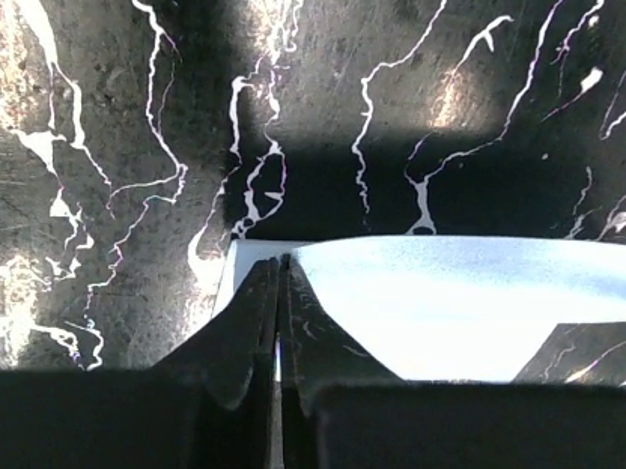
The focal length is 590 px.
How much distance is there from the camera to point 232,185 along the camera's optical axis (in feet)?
0.532

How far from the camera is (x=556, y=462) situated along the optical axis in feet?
0.107

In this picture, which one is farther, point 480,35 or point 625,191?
point 625,191

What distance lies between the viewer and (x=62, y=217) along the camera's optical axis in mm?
156

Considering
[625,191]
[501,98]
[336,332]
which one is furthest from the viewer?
[625,191]

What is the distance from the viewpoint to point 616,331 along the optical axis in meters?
0.256

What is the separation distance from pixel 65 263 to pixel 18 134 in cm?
4.3

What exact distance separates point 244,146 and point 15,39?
0.060 m

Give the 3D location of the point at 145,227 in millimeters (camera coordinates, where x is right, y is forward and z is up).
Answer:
(-48, 165, 2)

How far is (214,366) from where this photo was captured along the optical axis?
0.082 m

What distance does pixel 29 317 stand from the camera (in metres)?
0.177

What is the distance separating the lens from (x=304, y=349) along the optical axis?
9.0 cm

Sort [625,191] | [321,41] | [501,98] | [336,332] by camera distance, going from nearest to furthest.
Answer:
[336,332] → [321,41] → [501,98] → [625,191]

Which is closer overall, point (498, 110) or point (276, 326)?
point (276, 326)

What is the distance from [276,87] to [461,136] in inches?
2.26

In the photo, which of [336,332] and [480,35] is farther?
[480,35]

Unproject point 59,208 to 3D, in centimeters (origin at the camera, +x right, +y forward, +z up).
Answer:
(-6.8, 15.4, 0.7)

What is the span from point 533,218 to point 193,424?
0.182 metres

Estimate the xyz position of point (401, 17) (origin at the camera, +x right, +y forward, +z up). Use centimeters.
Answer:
(2.1, 14.1, 5.3)

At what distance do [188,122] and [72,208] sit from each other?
0.040 metres

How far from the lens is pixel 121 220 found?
0.161 metres

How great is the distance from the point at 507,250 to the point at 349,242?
0.051 metres

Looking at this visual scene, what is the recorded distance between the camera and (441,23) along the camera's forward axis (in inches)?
5.70
